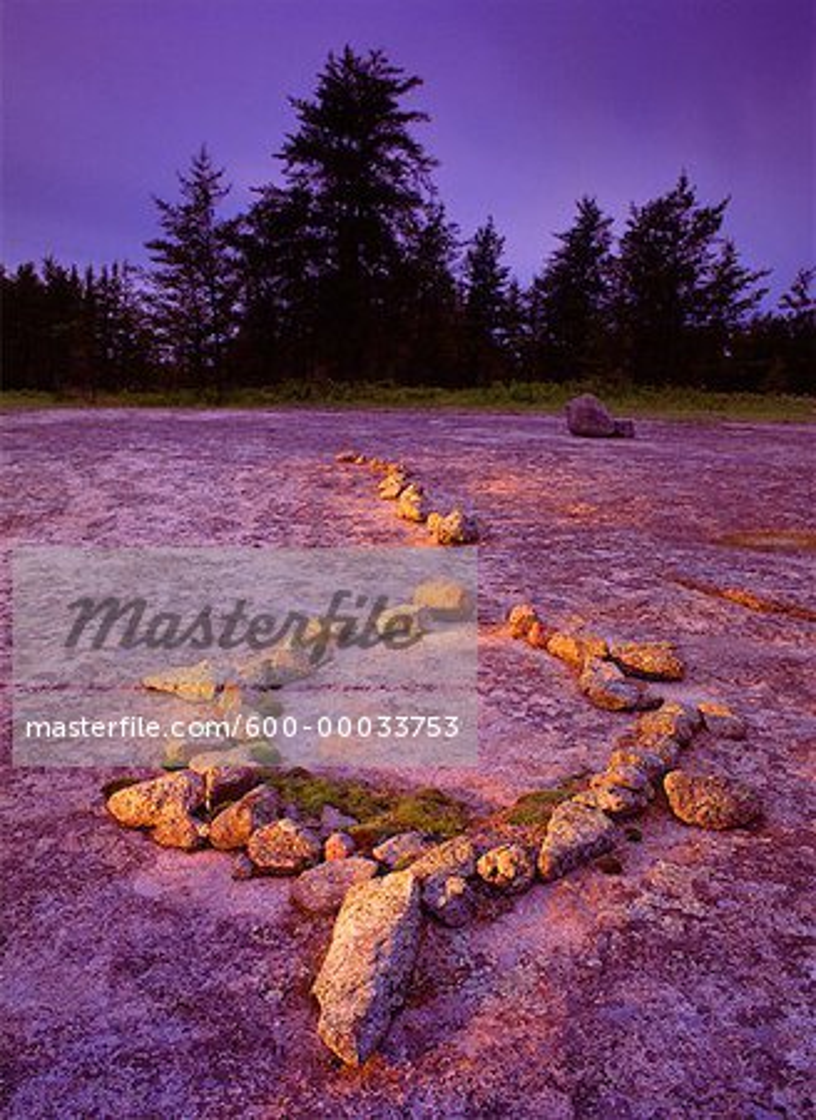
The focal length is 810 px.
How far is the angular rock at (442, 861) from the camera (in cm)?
206.6
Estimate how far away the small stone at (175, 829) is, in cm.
226.8
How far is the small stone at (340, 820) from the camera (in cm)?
238.8
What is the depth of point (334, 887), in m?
2.043
